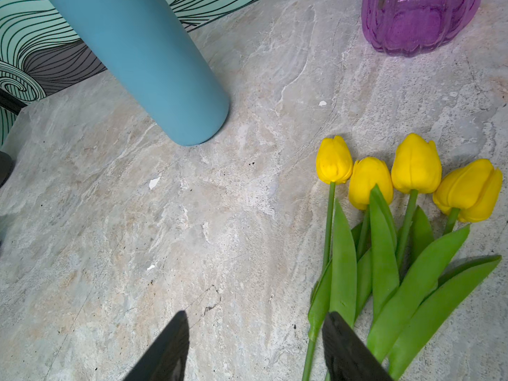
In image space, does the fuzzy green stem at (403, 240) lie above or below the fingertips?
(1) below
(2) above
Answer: (2)
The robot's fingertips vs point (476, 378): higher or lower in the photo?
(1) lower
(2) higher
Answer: (2)
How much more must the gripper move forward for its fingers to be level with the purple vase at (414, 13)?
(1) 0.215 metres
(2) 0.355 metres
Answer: (1)
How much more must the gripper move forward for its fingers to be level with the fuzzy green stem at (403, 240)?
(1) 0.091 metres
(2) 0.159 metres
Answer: (1)
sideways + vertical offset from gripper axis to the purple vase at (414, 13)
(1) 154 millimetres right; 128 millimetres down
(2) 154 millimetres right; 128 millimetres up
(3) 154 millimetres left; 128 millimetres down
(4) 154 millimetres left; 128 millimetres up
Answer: (2)
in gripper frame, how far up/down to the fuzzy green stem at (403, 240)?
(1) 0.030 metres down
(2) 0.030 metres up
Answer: (1)
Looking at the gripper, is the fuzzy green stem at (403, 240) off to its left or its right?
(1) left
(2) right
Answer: (2)
